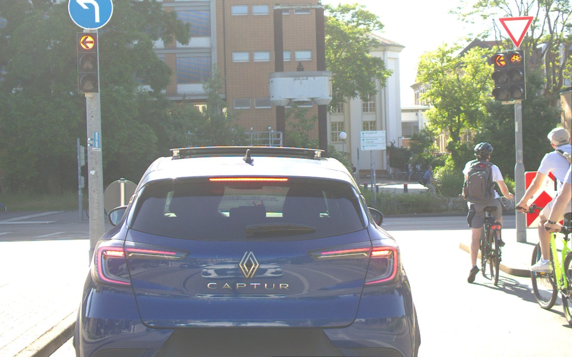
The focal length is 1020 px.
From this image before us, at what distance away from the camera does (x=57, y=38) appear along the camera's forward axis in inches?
1980

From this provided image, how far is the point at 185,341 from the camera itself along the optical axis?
4834 millimetres

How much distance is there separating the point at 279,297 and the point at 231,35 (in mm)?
75507

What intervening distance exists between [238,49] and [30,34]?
3055cm

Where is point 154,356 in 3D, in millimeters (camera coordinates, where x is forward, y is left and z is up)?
(4835, 615, -856)

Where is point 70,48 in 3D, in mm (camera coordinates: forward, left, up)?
(51668, 10799, 6355)

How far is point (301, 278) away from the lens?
15.9ft

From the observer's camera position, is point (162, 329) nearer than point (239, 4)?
Yes

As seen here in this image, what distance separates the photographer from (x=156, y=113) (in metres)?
63.9

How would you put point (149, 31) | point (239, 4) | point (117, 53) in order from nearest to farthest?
point (117, 53) → point (149, 31) → point (239, 4)

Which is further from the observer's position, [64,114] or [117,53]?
[117,53]

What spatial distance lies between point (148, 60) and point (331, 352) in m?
50.9

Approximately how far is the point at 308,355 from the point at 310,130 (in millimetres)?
62283

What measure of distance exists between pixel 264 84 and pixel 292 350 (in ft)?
247

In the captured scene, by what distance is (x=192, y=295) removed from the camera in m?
4.87

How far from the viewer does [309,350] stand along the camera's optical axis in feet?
15.7

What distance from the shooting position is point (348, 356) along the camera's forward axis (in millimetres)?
4867

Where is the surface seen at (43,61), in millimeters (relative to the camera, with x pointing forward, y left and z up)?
(50663, 11920, 5599)

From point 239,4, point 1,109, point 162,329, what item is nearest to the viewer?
point 162,329

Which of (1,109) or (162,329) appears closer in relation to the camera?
(162,329)

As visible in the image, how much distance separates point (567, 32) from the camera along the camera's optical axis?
70.9 metres

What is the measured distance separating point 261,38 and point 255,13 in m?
2.03

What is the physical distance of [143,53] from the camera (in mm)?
54488
